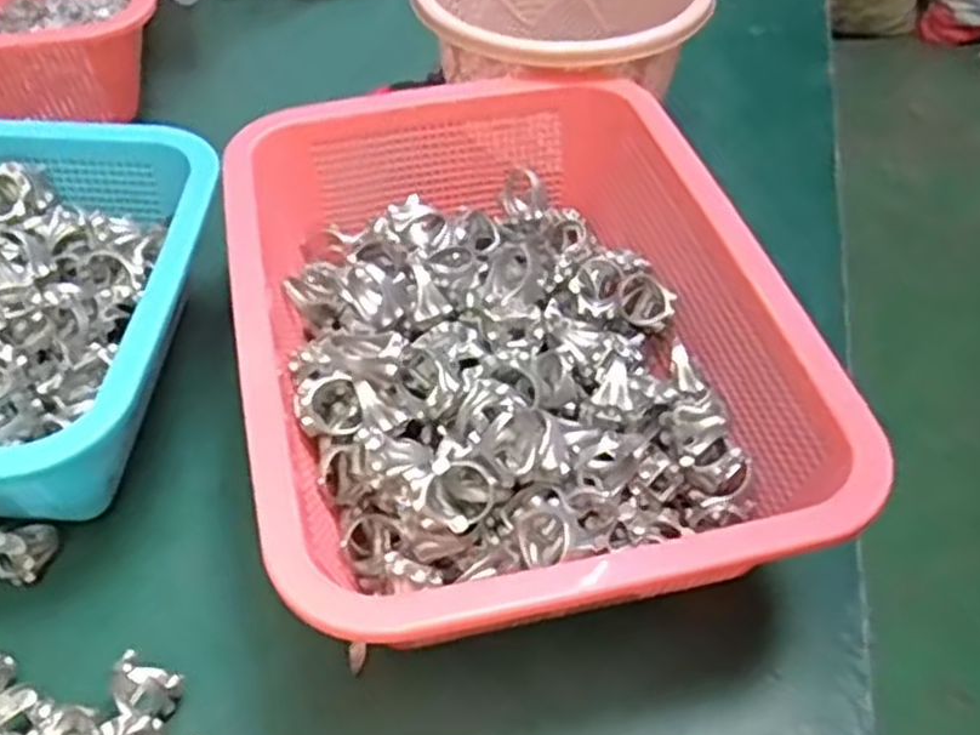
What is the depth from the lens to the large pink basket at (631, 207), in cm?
36.1
